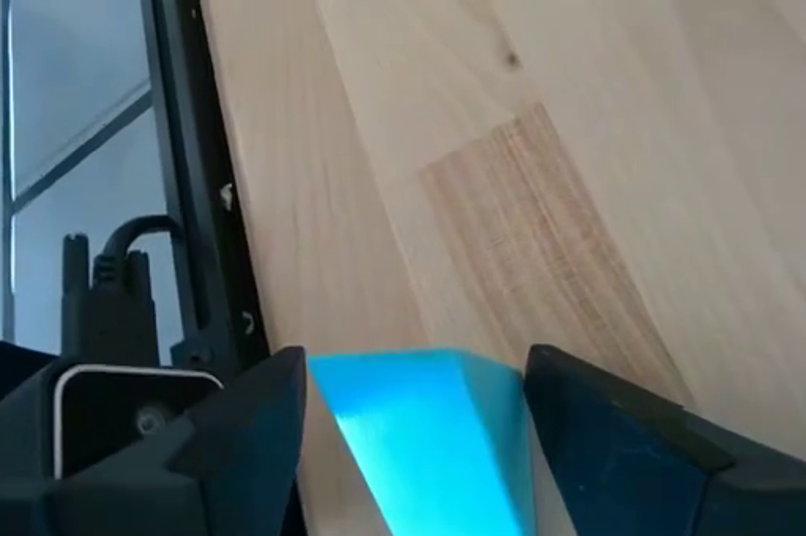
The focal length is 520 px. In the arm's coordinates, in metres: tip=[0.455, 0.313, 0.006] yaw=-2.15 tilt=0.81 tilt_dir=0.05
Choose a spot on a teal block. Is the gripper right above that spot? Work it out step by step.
Teal block: pixel (423, 434)
Going straight down, the gripper lands at: (429, 369)
Error right in the picture ≈ 0.006 m
Error up in the picture ≈ -0.013 m
Picture right, in the arm's axes = (cos(yaw), sin(yaw)) = (cos(-2.15), sin(-2.15)) = (-0.547, -0.837)
Picture up, in the arm's axes = (-sin(yaw), cos(yaw)) = (0.837, -0.547)
Move = error right × picture right + error up × picture up = 0.006 × (-0.547, -0.837) + (-0.013) × (0.837, -0.547) = (-0.014, 0.002) m
Goal = tip + move = (0.455, 0.313) + (-0.014, 0.002) = (0.441, 0.315) m
Length of the move = √((-0.014)² + 0.002²) = 0.014 m
Lined up (within 0.02 m)? 0.014 < 0.02, so yes
